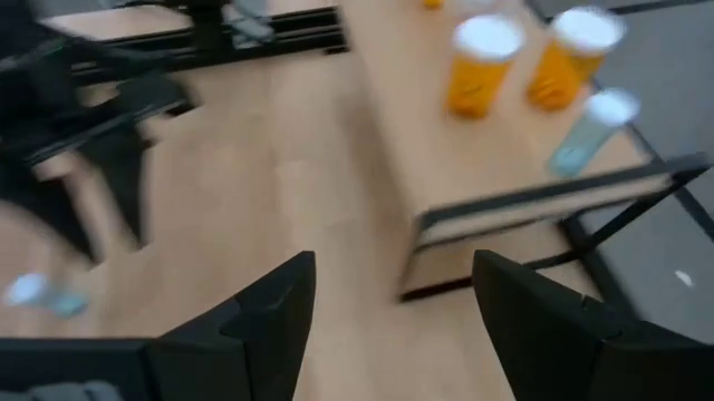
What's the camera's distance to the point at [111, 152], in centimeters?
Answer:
22.5 centimeters
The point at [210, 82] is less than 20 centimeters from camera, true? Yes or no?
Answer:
no
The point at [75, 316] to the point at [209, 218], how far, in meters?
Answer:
0.158 meters
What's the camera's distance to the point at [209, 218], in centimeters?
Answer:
41.3 centimeters
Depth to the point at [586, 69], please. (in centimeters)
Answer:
25.9 centimeters
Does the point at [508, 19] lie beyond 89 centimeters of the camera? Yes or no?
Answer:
no
